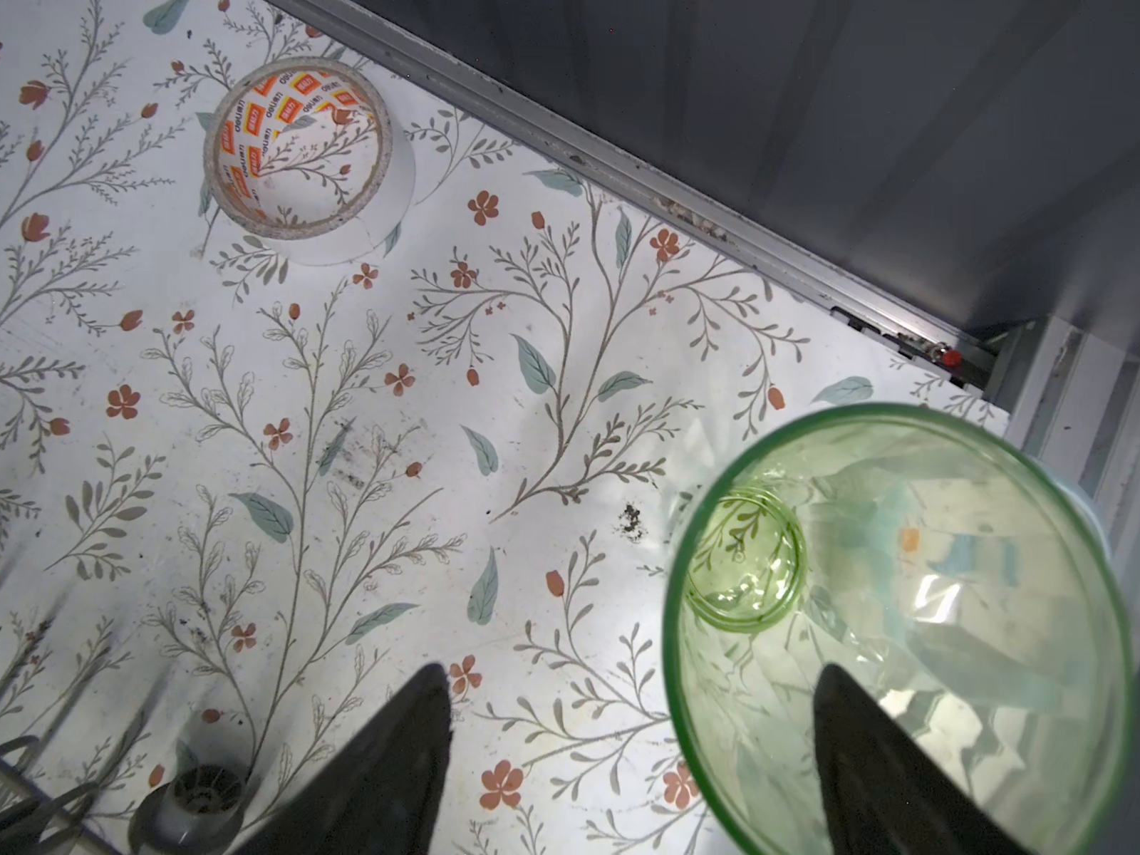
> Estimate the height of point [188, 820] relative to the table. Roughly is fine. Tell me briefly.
Its height is 30 mm.
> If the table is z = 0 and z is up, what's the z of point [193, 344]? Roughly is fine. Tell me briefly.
It's 0 mm up.
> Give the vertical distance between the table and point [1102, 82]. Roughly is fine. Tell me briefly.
Its height is 99 mm.
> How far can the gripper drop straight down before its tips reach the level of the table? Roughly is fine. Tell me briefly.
The drop is 128 mm.
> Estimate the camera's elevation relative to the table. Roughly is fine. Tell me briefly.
The camera is at 229 mm.
